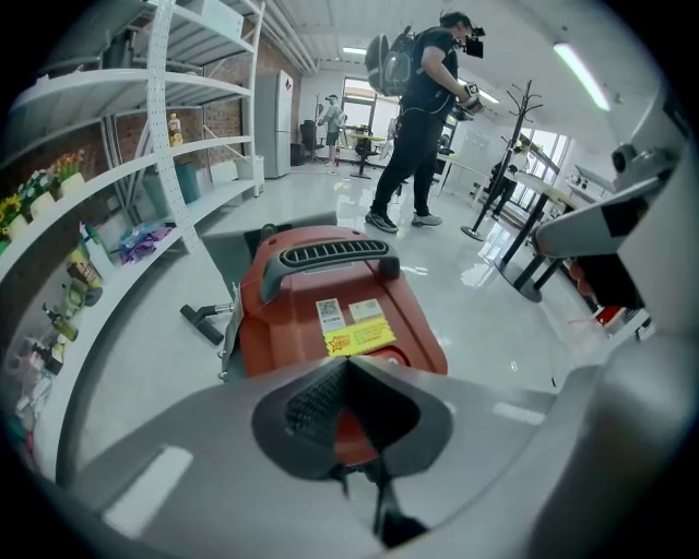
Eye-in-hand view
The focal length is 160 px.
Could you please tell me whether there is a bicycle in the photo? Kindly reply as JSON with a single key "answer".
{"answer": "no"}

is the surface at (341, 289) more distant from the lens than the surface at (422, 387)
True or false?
True.

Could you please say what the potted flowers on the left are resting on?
A white shelf

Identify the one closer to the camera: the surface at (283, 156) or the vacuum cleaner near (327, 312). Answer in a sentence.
The vacuum cleaner near (327, 312) is nearer.

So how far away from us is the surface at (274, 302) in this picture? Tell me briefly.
About 13.2 centimeters from the camera.

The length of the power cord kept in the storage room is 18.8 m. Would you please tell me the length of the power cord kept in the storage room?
The power cord kept in the storage room is 18.8 m long.

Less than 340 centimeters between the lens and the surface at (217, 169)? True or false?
True.

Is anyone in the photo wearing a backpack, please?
Yes, someone is.

